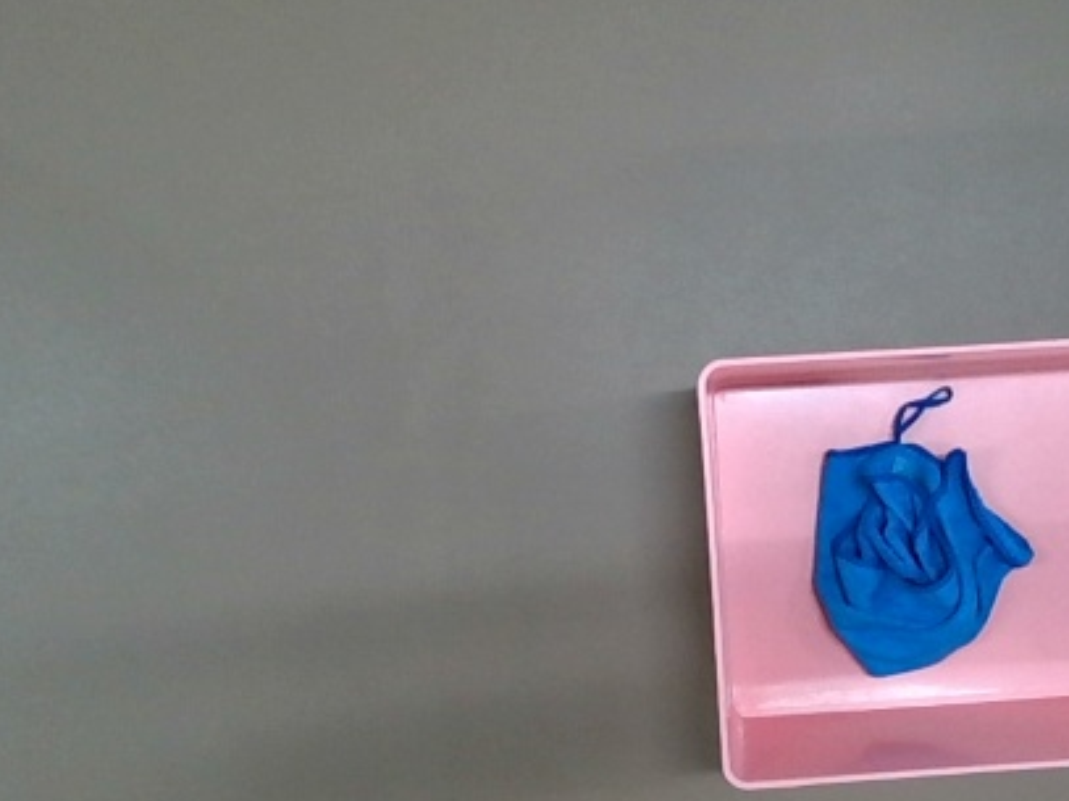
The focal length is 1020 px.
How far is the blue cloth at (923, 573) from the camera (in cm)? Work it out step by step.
Real span: about 13.8 cm
Opposite edges: (860, 448), (960, 645)
Span in pixels = sqrt((960 - 860)^2 + (645 - 448)^2) = 221 px
Depth = focal length * real span / span in pixels = 1020 * 13.8 / 221 = 63.7 cm
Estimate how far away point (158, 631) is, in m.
0.666
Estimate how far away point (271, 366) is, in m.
0.653
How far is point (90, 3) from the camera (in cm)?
63.5
